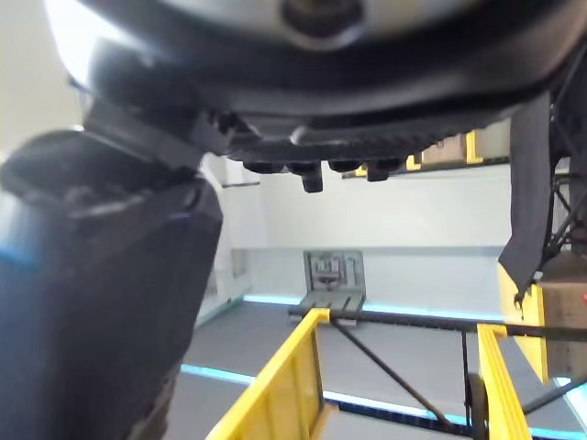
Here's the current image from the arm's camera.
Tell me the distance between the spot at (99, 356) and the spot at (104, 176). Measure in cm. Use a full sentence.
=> The direct distance between the spot at (99, 356) and the spot at (104, 176) works out to 3 centimetres.
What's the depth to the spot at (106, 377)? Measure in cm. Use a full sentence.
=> In this image, the depth of the spot at (106, 377) is roughly 5 centimetres.
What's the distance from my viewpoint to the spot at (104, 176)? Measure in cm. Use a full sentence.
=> The picture puts the spot at (104, 176) at a depth of 5 centimetres.
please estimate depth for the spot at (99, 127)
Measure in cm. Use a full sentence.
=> The spot at (99, 127) sits 5 centimetres from the camera.
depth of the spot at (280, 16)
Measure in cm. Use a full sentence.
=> From the viewpoint of this photo, the spot at (280, 16) is 4 centimetres away.
